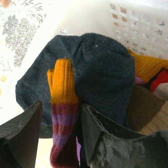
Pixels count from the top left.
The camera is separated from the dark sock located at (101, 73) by 12 centimeters.
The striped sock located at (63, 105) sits 12 centimeters from the camera.
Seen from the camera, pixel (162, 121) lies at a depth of 13 centimeters.
